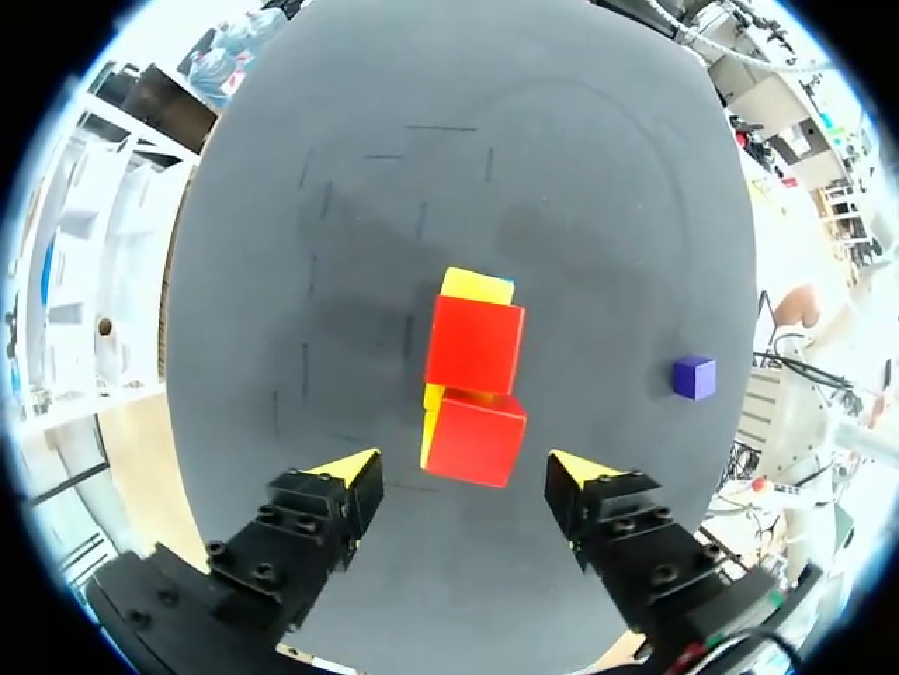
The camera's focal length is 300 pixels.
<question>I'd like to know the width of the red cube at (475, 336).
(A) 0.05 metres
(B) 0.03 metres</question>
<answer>B</answer>
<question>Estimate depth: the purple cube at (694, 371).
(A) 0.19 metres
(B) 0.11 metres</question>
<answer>A</answer>
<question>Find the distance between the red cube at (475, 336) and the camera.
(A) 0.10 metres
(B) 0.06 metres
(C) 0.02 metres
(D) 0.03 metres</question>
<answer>A</answer>
